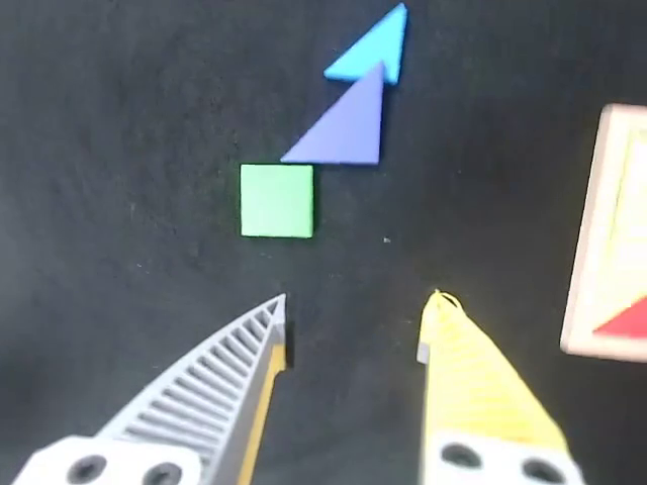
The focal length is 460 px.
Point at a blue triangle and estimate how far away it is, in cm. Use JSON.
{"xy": [374, 49], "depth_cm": 21.5}
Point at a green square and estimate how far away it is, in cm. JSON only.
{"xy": [277, 201], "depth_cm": 22.3}
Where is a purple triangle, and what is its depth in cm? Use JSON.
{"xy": [347, 129], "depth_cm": 21.9}
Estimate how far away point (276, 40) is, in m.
0.23
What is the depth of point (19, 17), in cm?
23.1
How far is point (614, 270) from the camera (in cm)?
22.0
